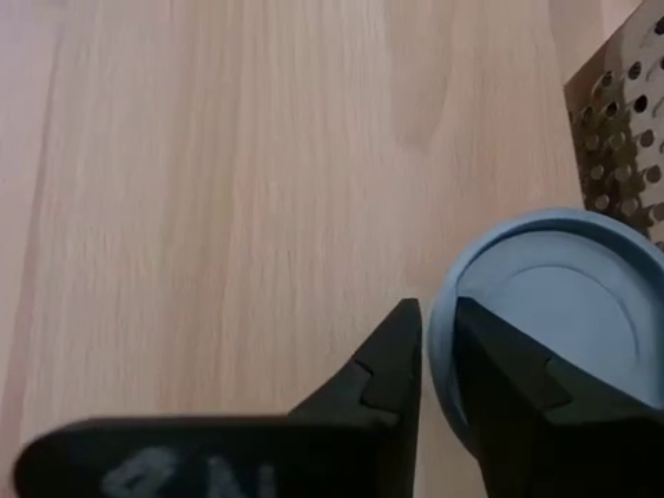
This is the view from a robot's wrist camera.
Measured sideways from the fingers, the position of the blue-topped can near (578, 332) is 34 mm to the right.
